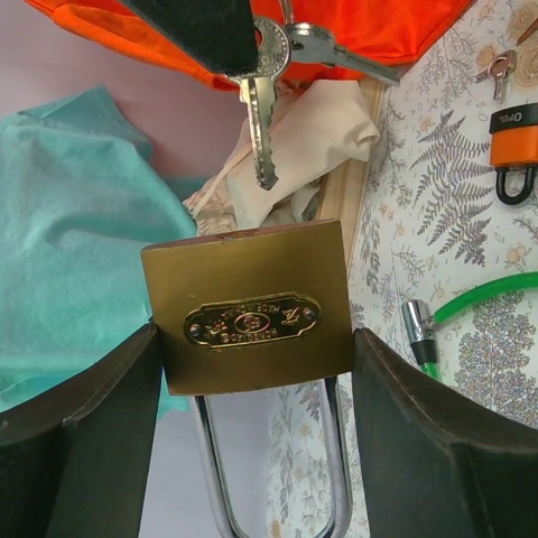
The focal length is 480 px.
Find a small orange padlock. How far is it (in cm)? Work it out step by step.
Pixel: (520, 123)
Opposite edges: (522, 105), (522, 201)
Size in pixels = 201 - 105 = 96 px
Physical size ≈ 6.9 cm
Distance = focal length · physical size / size in pixels = 480 · 6.9 / 96 = 34.5 cm
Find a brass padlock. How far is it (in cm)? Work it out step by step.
Pixel: (249, 302)
Opposite edges: (156, 323), (348, 296)
Size in pixels = √((348 - 156)² + (323 - 296)²) = 194 px
Physical size ≈ 5.5 cm
Distance = focal length · physical size / size in pixels = 480 · 5.5 / 194 = 13.6 cm
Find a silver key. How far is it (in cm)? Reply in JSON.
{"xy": [315, 47], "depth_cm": 13.6}
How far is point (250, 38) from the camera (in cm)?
11.8
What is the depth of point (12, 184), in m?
0.574
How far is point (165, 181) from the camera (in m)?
0.739
